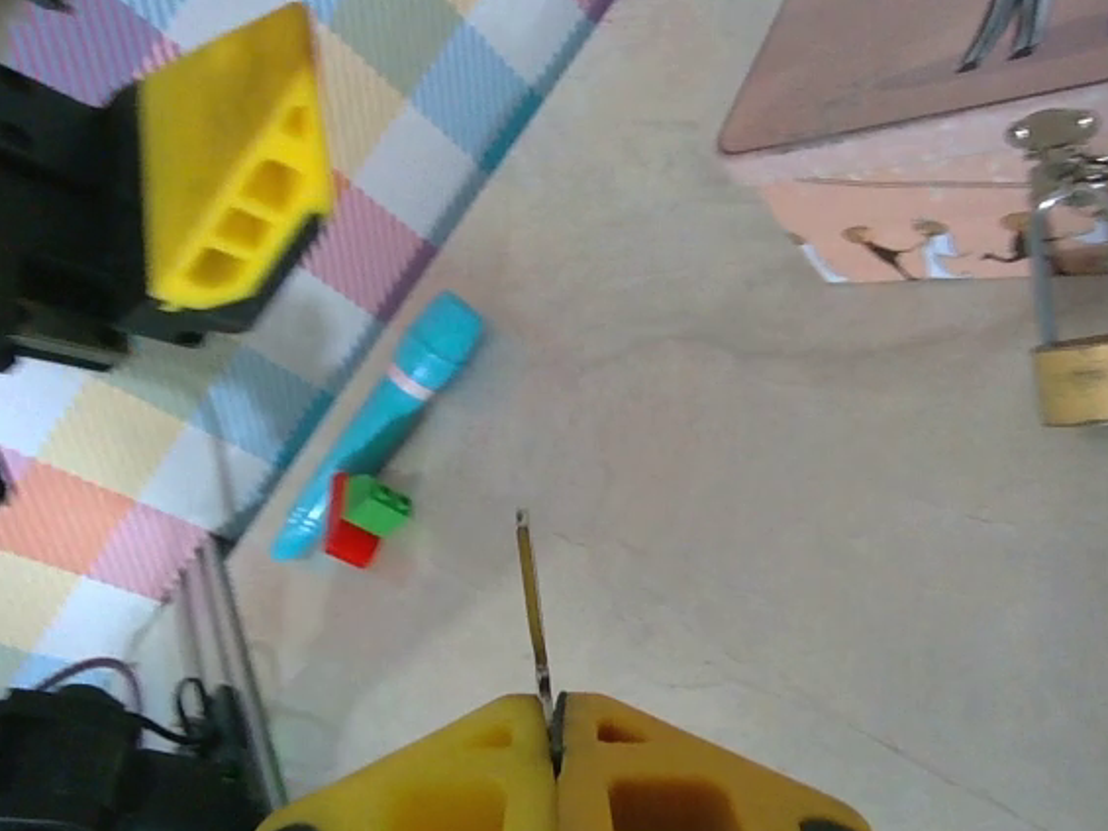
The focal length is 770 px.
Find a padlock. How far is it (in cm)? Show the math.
Location: (1095, 381)
Opposite edges: (1066, 186), (1104, 424)
Span in the image = sqrt((1104 - 1066)^2 + (424 - 186)^2) = 241 px
Real span ≈ 7.3 cm
Distance = focal length * real span / span in the image = 770 * 7.3 / 241 = 23.3 cm
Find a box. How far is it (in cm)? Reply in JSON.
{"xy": [873, 114], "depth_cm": 25.2}
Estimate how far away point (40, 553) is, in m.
0.677
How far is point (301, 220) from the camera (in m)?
0.164
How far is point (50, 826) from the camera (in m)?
0.381
